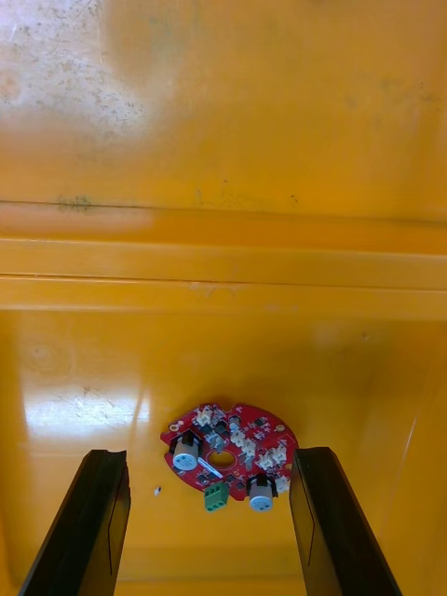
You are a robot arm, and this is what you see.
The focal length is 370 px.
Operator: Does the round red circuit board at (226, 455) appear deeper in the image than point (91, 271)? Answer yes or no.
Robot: yes
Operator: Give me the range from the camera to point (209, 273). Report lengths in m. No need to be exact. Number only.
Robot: 0.15
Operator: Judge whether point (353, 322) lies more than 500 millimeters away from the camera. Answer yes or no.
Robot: no
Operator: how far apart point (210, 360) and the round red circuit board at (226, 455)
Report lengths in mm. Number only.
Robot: 75
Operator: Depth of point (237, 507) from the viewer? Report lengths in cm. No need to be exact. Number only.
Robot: 28
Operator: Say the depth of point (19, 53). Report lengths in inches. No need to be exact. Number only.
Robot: 7
